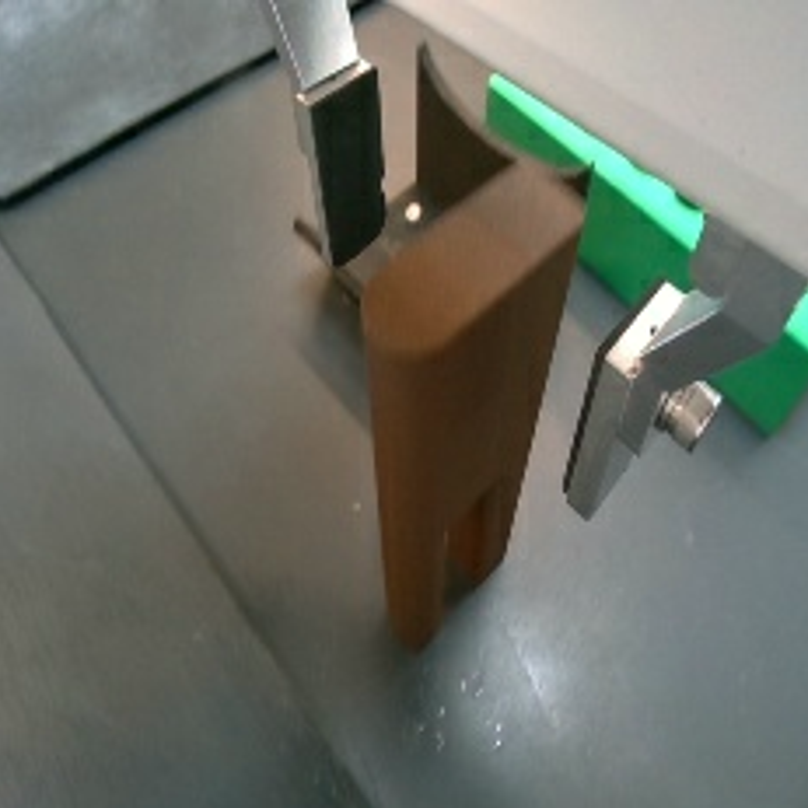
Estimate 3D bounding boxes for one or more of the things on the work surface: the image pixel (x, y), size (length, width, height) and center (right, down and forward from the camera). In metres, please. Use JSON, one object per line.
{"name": "brown plastic block", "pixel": [459, 327], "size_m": [0.062, 0.027, 0.151], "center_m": [0.018, 0.023, 0.191]}

